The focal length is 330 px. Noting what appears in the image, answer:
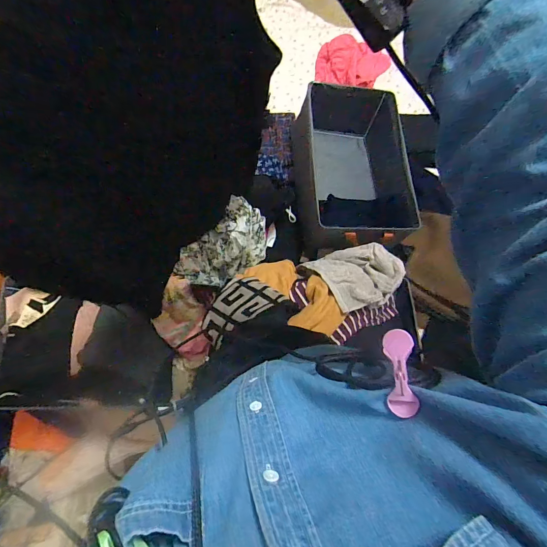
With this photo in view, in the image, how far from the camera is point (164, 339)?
0.90 metres

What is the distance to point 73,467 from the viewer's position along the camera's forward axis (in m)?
0.85

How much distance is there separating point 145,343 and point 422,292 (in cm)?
77.2

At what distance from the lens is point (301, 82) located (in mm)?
1309

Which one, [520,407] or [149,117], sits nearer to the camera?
[520,407]

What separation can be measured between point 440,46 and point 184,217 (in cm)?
70.0

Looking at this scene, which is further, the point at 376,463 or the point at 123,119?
the point at 123,119

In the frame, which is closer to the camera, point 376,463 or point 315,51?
point 376,463

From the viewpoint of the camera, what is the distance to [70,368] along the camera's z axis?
0.82m

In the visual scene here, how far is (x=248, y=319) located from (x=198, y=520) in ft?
1.71

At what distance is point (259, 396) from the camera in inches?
12.56

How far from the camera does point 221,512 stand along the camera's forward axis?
214 mm

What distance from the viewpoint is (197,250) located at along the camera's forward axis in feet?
2.83

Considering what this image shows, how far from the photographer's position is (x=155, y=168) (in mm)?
802

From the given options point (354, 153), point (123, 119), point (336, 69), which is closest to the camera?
point (123, 119)

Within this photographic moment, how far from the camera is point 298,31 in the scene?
1.40 metres

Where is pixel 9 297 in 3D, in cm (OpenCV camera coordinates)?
(-59.5, 5.5, 76.5)

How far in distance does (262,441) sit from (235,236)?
58.3cm

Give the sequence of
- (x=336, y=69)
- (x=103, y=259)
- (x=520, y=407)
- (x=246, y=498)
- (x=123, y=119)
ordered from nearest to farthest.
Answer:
1. (x=520, y=407)
2. (x=246, y=498)
3. (x=123, y=119)
4. (x=103, y=259)
5. (x=336, y=69)

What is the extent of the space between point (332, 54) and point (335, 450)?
146.4 cm

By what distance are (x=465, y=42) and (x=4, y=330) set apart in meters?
0.94

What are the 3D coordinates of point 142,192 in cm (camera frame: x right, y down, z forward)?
(-31.2, -19.3, 80.9)

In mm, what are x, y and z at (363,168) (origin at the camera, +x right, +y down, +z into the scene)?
(313, -360, 1152)
